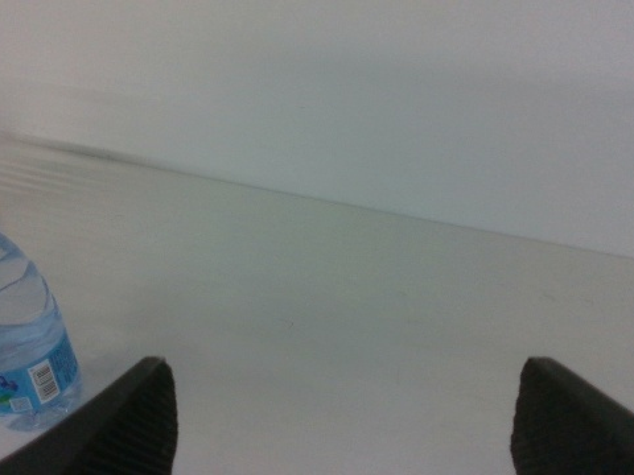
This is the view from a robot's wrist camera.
> Which of the two, the point at 168,440 or the point at 386,346, is further from the camera?
The point at 386,346
> More than 120 cm between the camera and the point at 256,321?
No
> Check if the point at 350,346 is closer to camera than the point at 276,119.
Yes
> Compute the norm of the vector from the point at 276,119 to the point at 492,329.
Approx. 32.7 cm
> From where this photo was taken, how far away is the point at 492,329?
Approx. 49.6 cm
> Could you estimate how far the point at 189,126 is from the camera?
Approx. 71.7 cm
